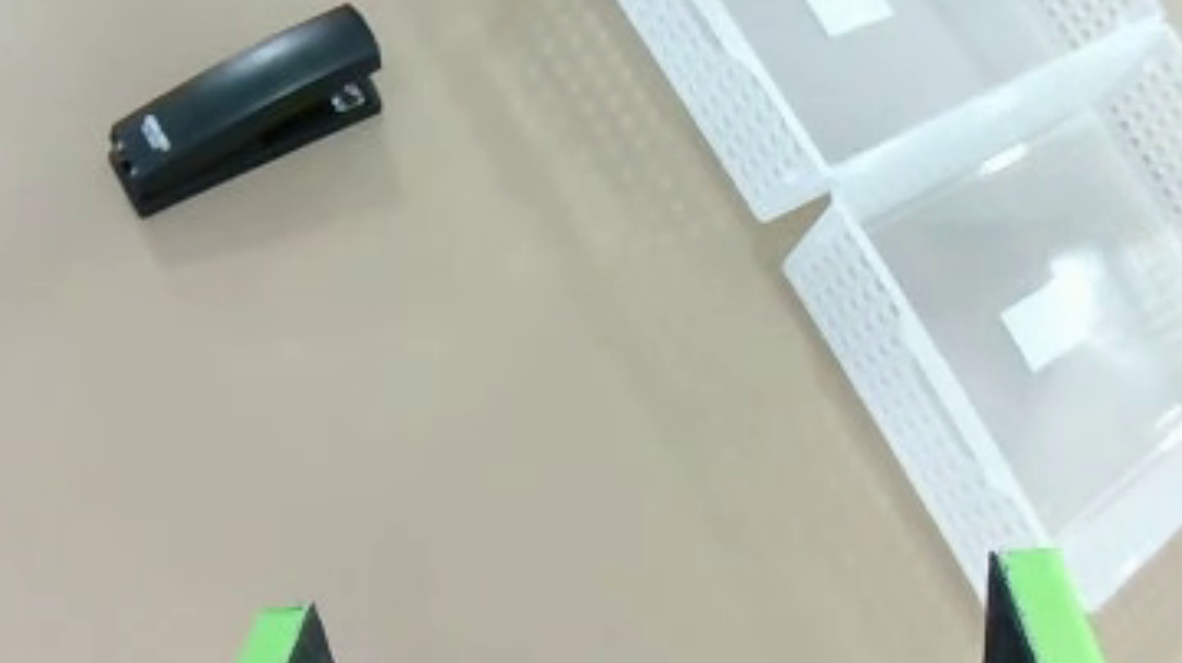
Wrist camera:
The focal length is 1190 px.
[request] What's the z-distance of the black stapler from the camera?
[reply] Maybe 468 mm.
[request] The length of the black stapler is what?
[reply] Best guess, 117 mm.
